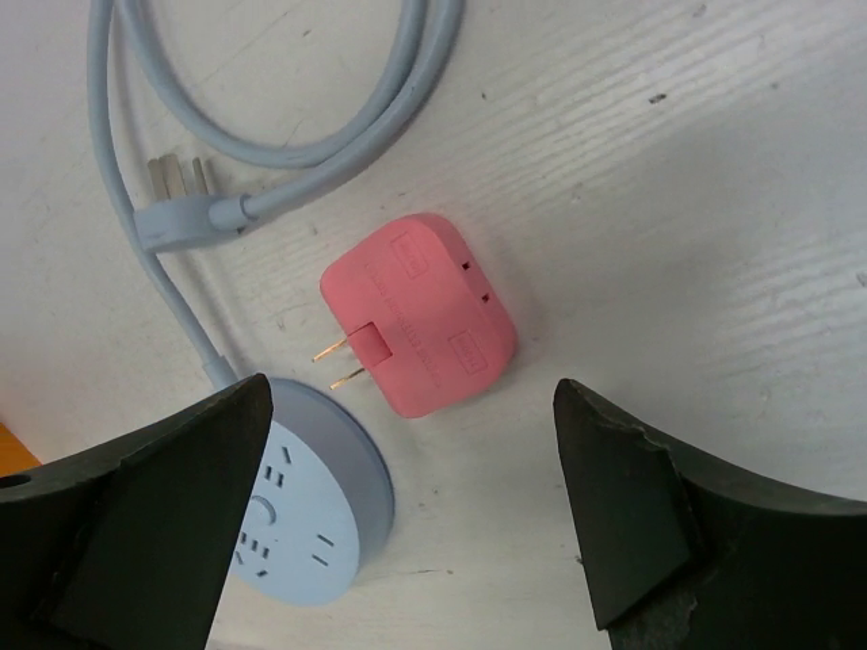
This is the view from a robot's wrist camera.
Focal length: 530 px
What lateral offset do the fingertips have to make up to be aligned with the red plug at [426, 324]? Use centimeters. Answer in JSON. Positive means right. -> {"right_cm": 0.3}
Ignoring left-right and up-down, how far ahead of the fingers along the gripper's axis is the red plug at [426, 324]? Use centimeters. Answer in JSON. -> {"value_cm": 3.5}
